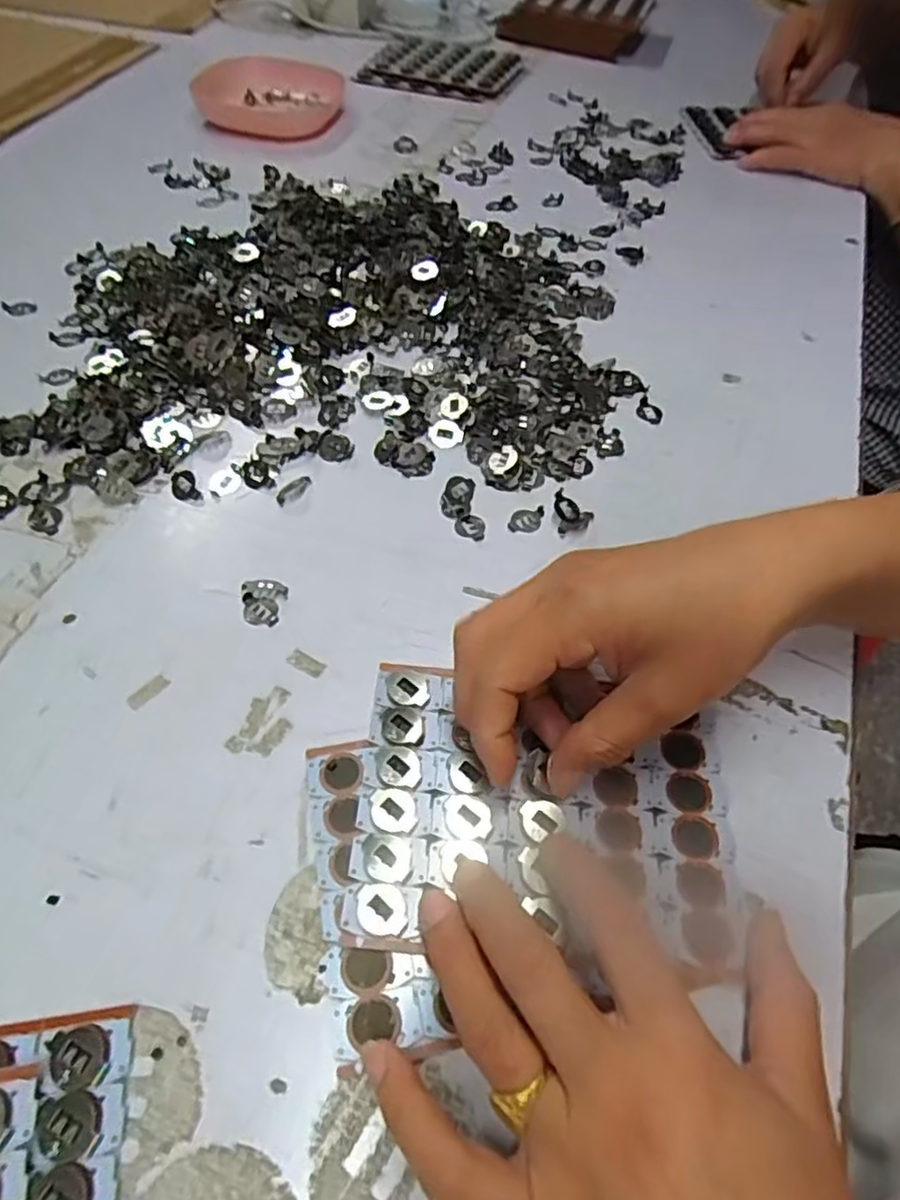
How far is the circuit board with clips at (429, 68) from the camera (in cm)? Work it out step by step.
Edges: (372, 57), (519, 77)
Real size ≈ 16.7 cm
Size in pixels = √((519 − 372)² + (77 − 57)²) = 148 px
Focal length ≈ 670 px
Depth = focal length × real size ÷ size in pixels = 670 × 16.7 ÷ 148 = 75.6 cm
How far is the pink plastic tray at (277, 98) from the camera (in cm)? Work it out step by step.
Edges: (190, 87), (343, 109)
Real size ≈ 15.1 cm
Size in pixels = √((343 − 190)² + (109 − 87)²) = 155 px
Depth = focal length × real size ÷ size in pixels = 670 × 15.1 ÷ 155 = 65.3 cm
